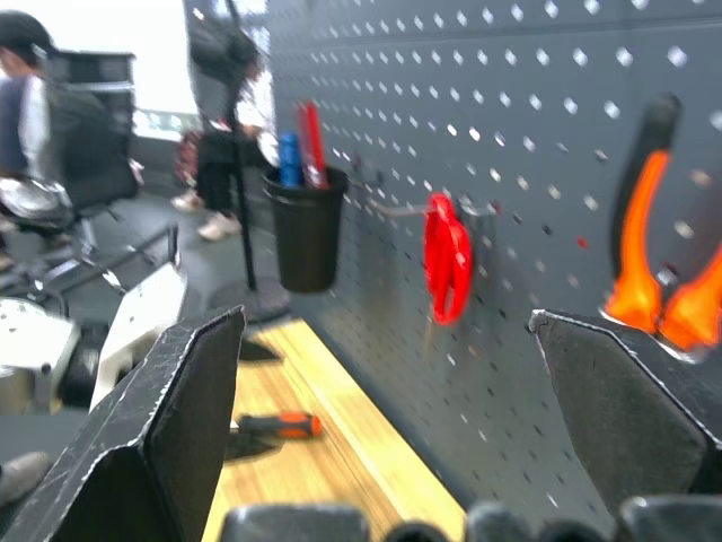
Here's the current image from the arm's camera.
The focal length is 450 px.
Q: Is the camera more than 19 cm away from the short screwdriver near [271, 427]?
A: Yes
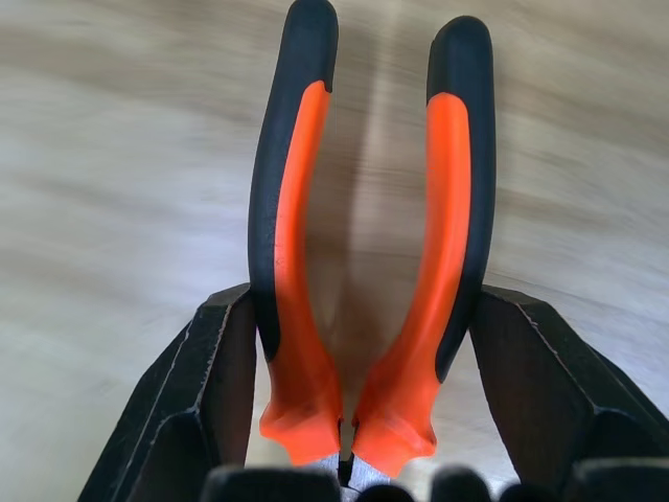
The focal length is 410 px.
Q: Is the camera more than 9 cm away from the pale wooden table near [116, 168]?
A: Yes
